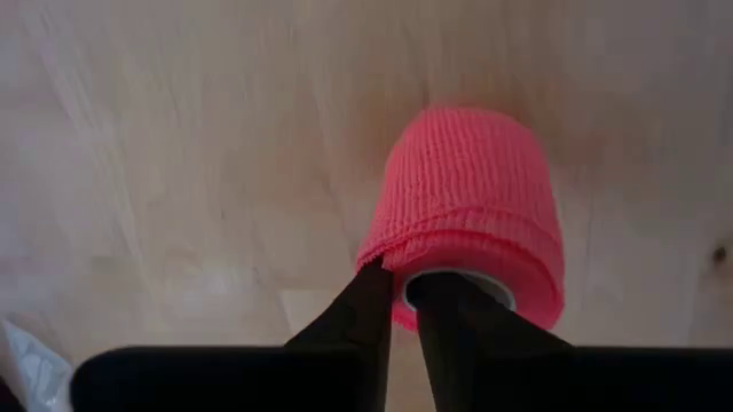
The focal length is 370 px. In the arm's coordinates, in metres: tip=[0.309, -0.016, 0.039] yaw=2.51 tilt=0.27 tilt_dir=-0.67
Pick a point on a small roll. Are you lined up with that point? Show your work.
Small roll: at (466, 218)
Where the gripper would land: (425, 216)
Offset right in the image ≈ 0.016 m
Offset up in the image ≈ 0.023 m
Image right, in the arm's axes = (cos(yaw), sin(yaw)) = (cos(2.51), sin(2.51)) = (-0.807, 0.590)
Image up, in the arm's axes = (-sin(yaw), cos(yaw)) = (-0.590, -0.807)
Move = offset right * image right + offset up * image up = 0.016 * (-0.807, 0.590) + 0.023 * (-0.590, -0.807) = (-0.026, -0.009) m
Target = tip + move = (0.309, -0.016) + (-0.026, -0.009) = (0.283, -0.025) m
Length of the move = sqrt((-0.026)^2 + (-0.009)^2) = 0.028 m
Lined up (within 0.02 m)? 0.028 >= 0.02, so no
